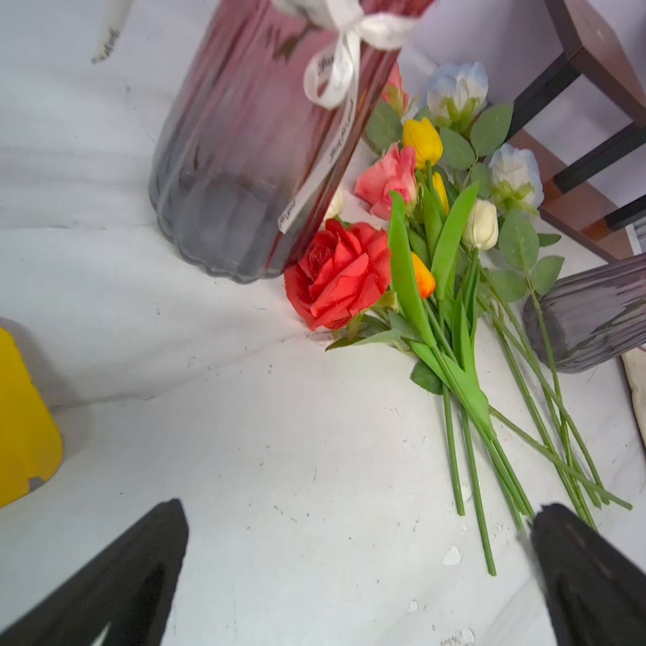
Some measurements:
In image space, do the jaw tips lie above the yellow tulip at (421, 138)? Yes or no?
No.
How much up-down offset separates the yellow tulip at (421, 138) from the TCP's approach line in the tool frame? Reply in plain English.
A correction of 7.6 centimeters up.
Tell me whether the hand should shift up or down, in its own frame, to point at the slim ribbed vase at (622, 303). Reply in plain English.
It's down.
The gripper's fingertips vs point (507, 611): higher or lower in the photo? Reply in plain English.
The gripper's fingertips are higher in the photo.
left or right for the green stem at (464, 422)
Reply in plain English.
The answer is right.
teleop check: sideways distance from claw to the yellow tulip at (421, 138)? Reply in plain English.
Approximately 5.4 centimeters to the right.
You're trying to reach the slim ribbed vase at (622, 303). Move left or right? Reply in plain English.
Looks like right.
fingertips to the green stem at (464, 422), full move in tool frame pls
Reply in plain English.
Shift 8.6 centimeters to the right, 12.7 centimeters down and 17.8 centimeters forward.
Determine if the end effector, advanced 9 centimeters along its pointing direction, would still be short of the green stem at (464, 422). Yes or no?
yes
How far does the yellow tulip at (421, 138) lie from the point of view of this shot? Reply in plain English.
It's about 34.3 centimeters away.
